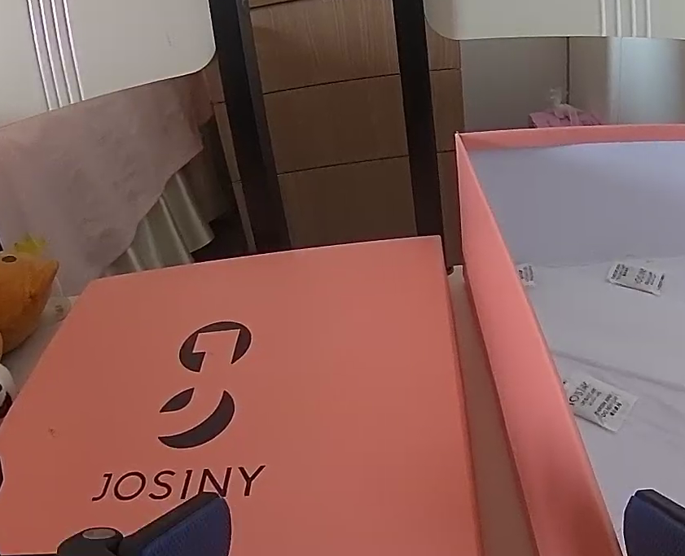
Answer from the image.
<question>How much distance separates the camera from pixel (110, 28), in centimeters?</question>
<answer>From where the picture was taken, pixel (110, 28) is about 43.2 cm away.</answer>
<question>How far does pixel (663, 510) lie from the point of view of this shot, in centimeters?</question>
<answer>Measured from the camera, pixel (663, 510) is 9.9 cm away.</answer>
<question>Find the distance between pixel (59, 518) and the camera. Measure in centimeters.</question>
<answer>The distance between the lens and pixel (59, 518) is 27.8 cm.</answer>
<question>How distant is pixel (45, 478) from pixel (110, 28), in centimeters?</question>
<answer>In the real scene, pixel (110, 28) and pixel (45, 478) are separated by 33.4 cm, point to point.</answer>
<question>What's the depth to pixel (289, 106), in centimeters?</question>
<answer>Along the camera's viewing axis, pixel (289, 106) is 92.8 cm out.</answer>
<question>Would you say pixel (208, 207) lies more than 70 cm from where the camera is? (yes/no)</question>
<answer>yes</answer>
